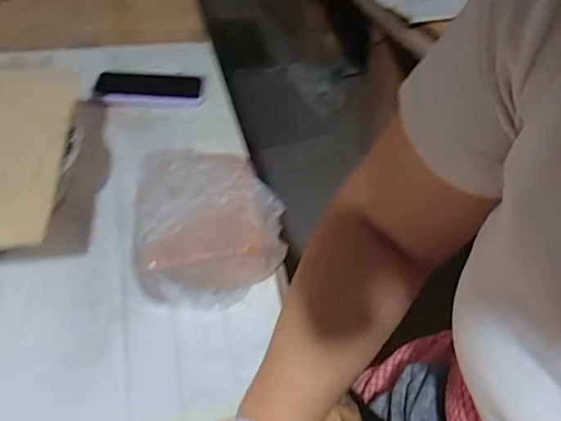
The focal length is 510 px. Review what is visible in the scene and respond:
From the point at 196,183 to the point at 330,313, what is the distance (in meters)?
0.22

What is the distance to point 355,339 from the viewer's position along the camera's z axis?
33.8 cm

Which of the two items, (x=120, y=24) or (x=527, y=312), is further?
(x=120, y=24)

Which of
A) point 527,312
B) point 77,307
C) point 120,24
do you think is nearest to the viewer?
point 527,312

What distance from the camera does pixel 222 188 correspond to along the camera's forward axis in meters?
0.49

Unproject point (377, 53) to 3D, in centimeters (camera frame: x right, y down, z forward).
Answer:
(28.3, -45.5, 145.3)

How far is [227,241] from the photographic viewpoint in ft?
1.48

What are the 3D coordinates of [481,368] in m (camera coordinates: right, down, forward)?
(0.088, 0.069, 0.217)

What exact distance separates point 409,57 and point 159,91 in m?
0.94

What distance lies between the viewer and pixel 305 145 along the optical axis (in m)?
1.76

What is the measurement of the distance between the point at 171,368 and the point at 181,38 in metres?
0.66

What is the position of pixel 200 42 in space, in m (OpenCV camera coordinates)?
(-0.135, -0.285, 0.868)

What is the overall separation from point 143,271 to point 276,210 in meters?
0.14

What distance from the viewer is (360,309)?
1.113 ft

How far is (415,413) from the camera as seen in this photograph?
1.207 feet

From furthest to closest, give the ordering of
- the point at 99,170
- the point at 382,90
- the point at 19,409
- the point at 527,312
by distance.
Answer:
the point at 382,90, the point at 99,170, the point at 19,409, the point at 527,312

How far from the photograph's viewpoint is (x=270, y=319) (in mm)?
457

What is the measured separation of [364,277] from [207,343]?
0.17 metres

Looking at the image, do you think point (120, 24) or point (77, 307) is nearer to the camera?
point (77, 307)

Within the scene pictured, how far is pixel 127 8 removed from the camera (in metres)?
1.05

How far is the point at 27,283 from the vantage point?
18.94 inches

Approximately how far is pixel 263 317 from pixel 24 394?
19.7 centimetres

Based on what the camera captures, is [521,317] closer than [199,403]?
Yes
